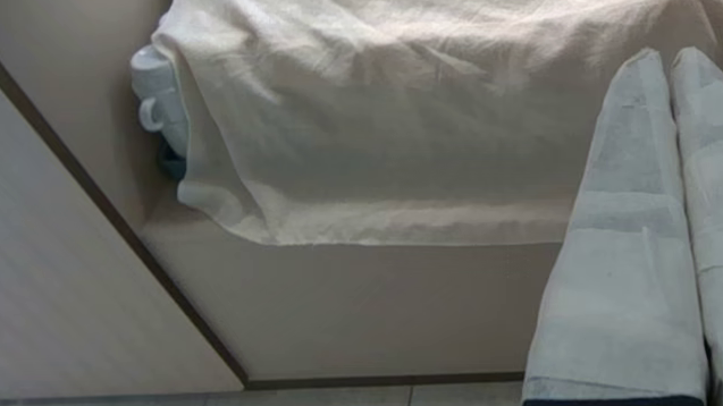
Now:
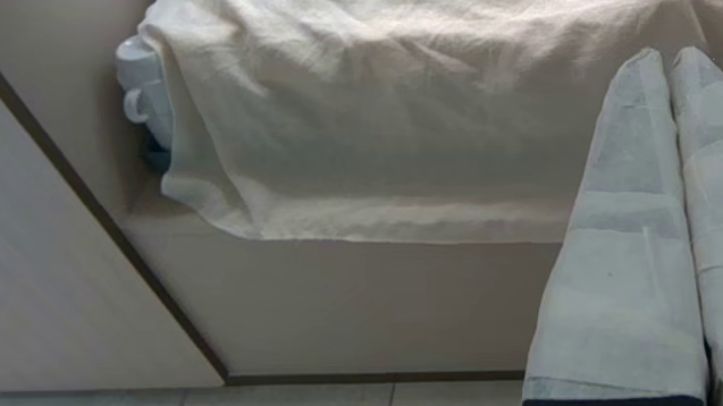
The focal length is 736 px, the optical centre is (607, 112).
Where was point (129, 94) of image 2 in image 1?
[145, 103]
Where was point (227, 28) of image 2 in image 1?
[239, 36]
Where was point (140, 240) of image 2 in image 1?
[157, 248]
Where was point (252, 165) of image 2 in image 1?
[266, 170]
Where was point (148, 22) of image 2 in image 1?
[161, 31]
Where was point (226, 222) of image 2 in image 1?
[242, 228]
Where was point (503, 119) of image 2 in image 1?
[514, 120]
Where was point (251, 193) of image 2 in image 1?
[266, 199]
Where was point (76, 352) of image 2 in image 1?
[98, 358]
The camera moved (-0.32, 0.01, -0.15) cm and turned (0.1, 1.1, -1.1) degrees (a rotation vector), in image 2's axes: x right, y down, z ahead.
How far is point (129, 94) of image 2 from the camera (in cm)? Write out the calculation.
Match in image 1: (145, 103)
Lens distortion: small
With the camera's turn undone = (145, 103) rotated by (-0.1, -1.1, 1.1) degrees = (125, 95)
Disparity in x = 125 − 129 = -4 px, too small to triangulate
Depth by eye ≈ 82.3 cm
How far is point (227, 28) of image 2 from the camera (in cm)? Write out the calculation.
Match in image 1: (239, 36)
Lens distortion: small
With the camera's turn undone = (239, 36) rotated by (-0.1, -1.1, 1.1) degrees = (223, 29)
Disparity in x = 223 − 227 = -4 px, too small to triangulate
Depth by eye ≈ 84.7 cm
